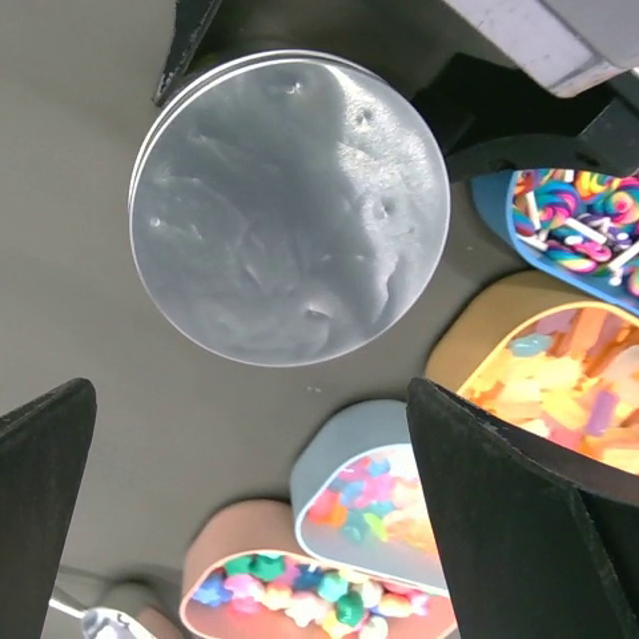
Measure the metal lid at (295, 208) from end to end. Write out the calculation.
Real size ≈ 8.2 cm
Edges: (129, 208), (447, 208)
Size in pixels = 447 − 129 = 318 px
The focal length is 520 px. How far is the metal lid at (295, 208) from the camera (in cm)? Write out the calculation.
Depth = focal length × real size / size in pixels = 520 × 8.2 / 318 = 13.4 cm
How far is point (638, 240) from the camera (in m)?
0.228
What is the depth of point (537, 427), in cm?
29.7
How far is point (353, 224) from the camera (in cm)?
13.7
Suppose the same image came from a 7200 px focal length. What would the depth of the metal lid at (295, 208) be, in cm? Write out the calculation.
Depth = focal length × real size / size in pixels = 7200 × 8.2 / 318 = 185.7 cm
